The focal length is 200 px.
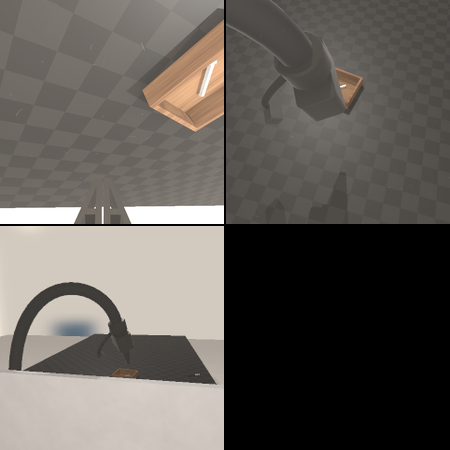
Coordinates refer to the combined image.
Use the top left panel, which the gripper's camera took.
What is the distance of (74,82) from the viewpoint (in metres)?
0.195

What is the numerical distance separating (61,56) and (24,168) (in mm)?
204

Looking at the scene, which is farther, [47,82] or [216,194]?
[216,194]

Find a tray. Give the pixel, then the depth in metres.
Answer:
(221, 81), 0.235 metres

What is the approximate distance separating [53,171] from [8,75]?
0.643ft

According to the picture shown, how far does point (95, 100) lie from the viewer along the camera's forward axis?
0.220 meters

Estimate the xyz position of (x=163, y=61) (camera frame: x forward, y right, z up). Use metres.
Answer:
(0.199, 0.050, 0.049)

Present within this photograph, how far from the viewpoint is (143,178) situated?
42.1 centimetres

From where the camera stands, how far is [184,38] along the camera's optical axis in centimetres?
18.4

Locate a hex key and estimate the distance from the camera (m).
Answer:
[207,78], 0.217 m

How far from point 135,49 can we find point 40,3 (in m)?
0.085

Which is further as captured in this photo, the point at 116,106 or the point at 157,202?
the point at 157,202

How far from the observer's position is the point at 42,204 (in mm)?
424

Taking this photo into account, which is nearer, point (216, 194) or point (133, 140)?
point (133, 140)

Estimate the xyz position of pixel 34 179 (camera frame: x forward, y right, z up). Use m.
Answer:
(0.330, -0.130, -0.112)

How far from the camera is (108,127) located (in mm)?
262

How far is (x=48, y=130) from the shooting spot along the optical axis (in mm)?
242

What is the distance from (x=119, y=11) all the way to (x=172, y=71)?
0.080 metres

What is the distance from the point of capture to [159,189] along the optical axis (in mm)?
501
